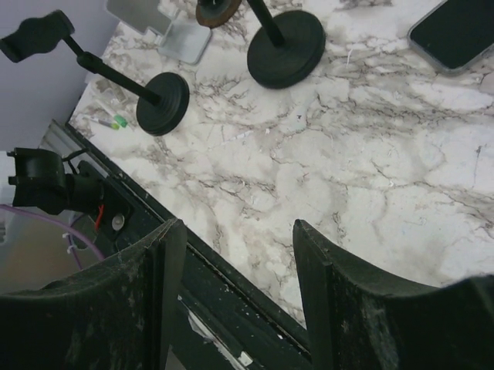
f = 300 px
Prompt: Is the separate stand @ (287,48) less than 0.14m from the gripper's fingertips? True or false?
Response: false

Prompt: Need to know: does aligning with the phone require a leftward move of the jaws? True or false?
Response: false

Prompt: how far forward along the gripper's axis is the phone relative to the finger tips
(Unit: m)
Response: approximately 0.233m

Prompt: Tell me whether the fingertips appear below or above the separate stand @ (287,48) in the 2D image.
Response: below

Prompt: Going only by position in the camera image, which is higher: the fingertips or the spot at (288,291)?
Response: the fingertips

